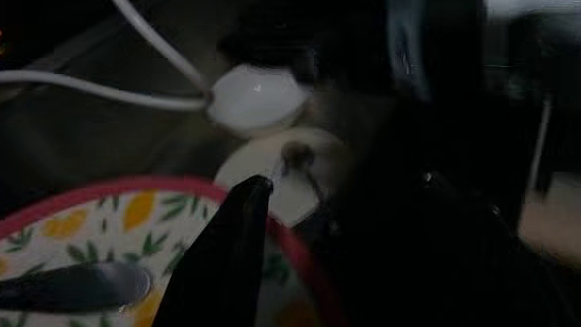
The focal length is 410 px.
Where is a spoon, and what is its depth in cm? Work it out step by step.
Location: (60, 283)
Endpoints: (68, 266), (70, 312)
Span in pixels = sqrt((70 - 68)**2 + (312 - 266)**2) = 46 px
Actual span ~ 1.8 cm
Depth = focal length * actual span / span in pixels = 410 * 1.8 / 46 = 16.0 cm
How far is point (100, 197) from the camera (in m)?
0.189
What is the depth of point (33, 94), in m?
0.404
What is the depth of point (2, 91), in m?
0.391
